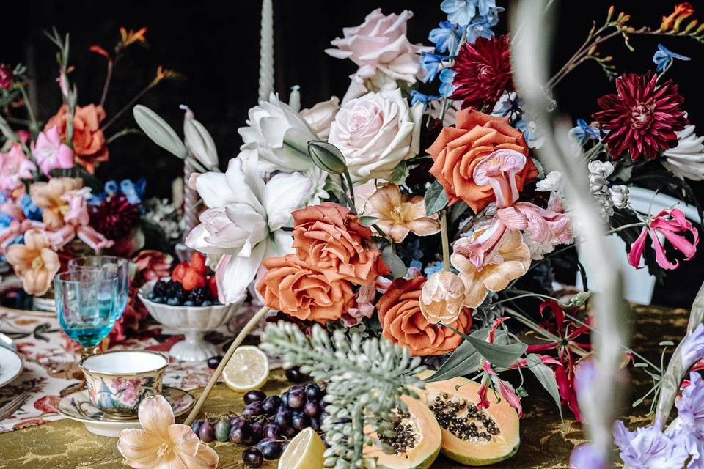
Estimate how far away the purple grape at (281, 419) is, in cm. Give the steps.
Endpoints: (282, 407), (282, 428)
Actual size: about 2.4 cm
Size in pixels = 428 - 407 = 21 px
Focal length: about 700 px
Distance from the camera = focal length * actual size / size in pixels = 700 * 2.4 / 21 = 80.0 cm
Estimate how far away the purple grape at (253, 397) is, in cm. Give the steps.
Endpoints: (243, 400), (266, 394)
Actual size: about 3.0 cm
Size in pixels = sqrt((266 - 243)^2 + (400 - 394)^2) = 24 px
Distance from the camera = focal length * actual size / size in pixels = 700 * 3.0 / 24 = 87.5 cm
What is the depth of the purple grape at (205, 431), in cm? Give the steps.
Endpoints: (206, 420), (206, 442)
Actual size: about 2.5 cm
Size in pixels = 442 - 420 = 22 px
Distance from the camera = focal length * actual size / size in pixels = 700 * 2.5 / 22 = 79.5 cm
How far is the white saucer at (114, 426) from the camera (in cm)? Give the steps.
Endpoints: (56, 406), (194, 400)
Actual size: about 16.3 cm
Size in pixels = sqrt((194 - 56)^2 + (406 - 400)^2) = 138 px
Distance from the camera = focal length * actual size / size in pixels = 700 * 16.3 / 138 = 82.7 cm
